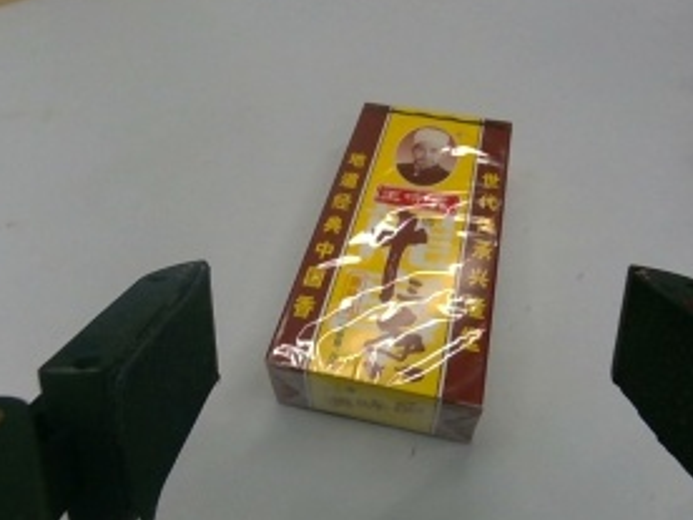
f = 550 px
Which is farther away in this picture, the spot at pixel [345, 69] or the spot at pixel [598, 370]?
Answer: spot at pixel [345, 69]
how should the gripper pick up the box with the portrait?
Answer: Close gently across its two long sides so the carton doesn't get crushed.
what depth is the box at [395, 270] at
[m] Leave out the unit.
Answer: 0.163
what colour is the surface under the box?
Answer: The surface is a plain light grey.
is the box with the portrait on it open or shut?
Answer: Shut, lying flat
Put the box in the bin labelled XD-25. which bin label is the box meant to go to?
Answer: The box goes in the bin labelled XD-25.
